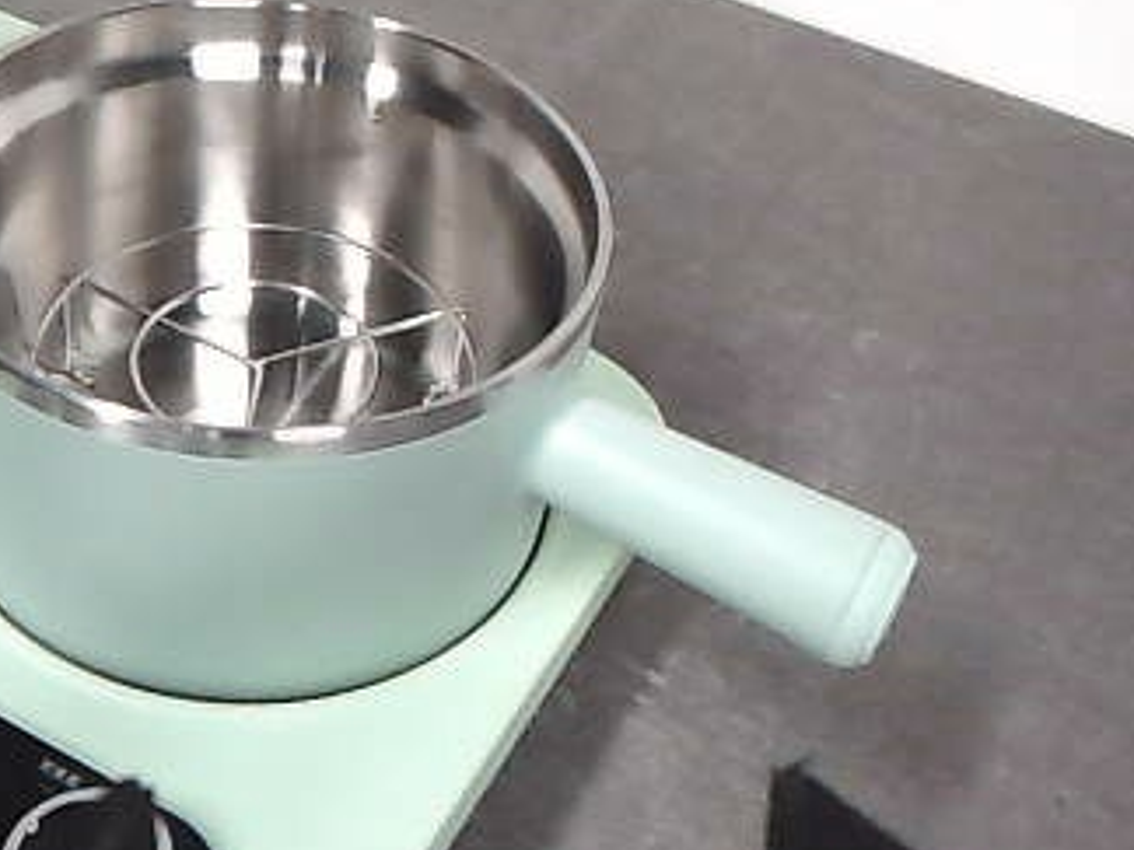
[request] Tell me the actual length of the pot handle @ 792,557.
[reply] 0.081 meters
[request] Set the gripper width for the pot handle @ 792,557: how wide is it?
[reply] 0.027 meters
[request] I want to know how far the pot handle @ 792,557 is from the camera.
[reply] 0.321 meters
